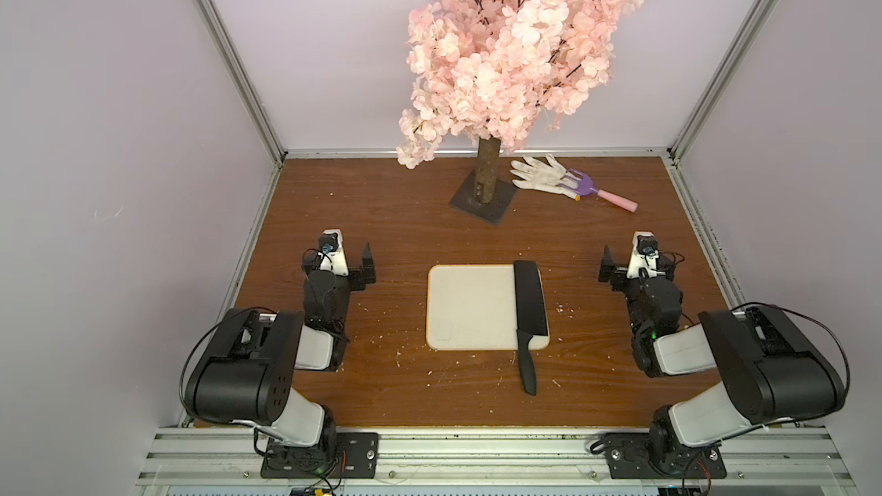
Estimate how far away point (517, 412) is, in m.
0.796
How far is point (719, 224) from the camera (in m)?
1.105
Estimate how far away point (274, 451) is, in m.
0.753
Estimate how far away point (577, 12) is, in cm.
72.4
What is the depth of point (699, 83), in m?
1.087
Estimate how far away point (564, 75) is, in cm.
77.2
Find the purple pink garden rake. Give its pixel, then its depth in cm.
(586, 187), 113.6 cm
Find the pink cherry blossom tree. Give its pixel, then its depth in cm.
(496, 50), 61.7 cm
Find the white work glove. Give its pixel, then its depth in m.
(528, 172), 1.187 m
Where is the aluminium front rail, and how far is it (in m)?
(784, 455), 0.758 m
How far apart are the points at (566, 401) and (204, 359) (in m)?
0.635
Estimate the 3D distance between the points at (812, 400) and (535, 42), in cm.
50.1
